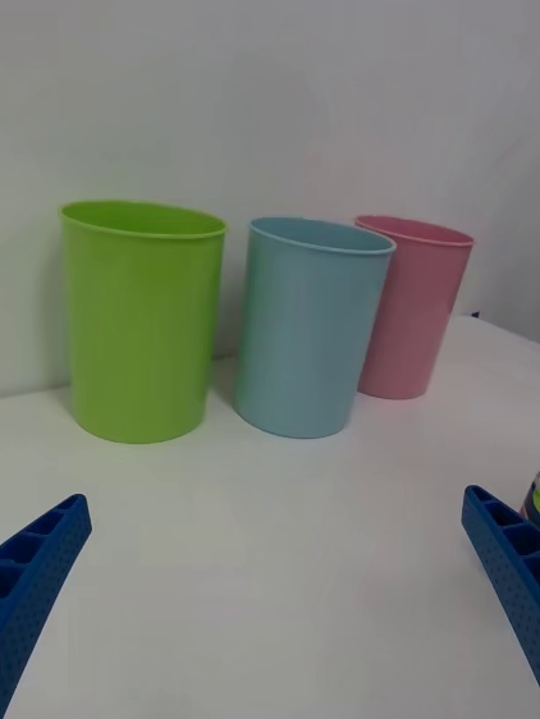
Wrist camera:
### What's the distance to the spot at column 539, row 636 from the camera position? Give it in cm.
~9.7 centimeters

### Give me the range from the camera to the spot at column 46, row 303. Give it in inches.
~21.6 inches

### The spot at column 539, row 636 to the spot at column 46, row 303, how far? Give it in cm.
~55.2 centimeters

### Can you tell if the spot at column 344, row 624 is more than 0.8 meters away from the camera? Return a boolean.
False

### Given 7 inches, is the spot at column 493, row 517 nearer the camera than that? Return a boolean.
True

